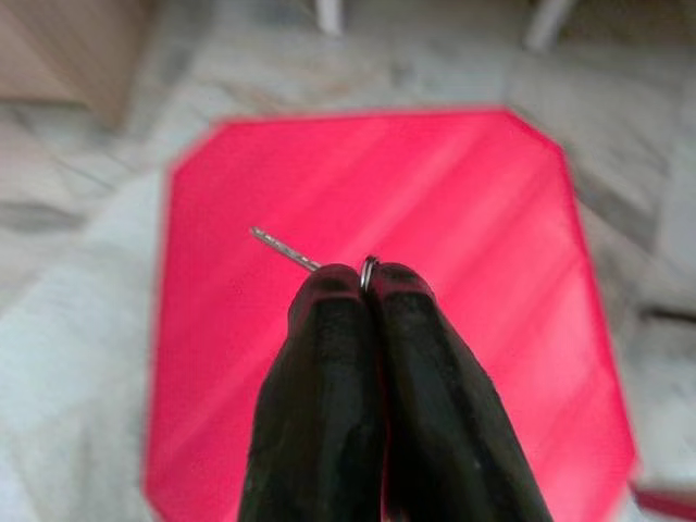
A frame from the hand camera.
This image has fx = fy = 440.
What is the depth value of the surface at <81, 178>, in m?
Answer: The camera is 0.770 m from the surface at <81, 178>.
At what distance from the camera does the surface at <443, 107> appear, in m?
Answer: 0.795 m or so.
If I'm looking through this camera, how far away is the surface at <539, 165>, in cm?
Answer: Around 27.3 cm.
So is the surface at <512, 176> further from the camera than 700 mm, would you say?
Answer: no
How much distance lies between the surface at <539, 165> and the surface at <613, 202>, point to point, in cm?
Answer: Just about 57.5 cm.
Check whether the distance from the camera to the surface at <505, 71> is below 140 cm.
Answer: yes
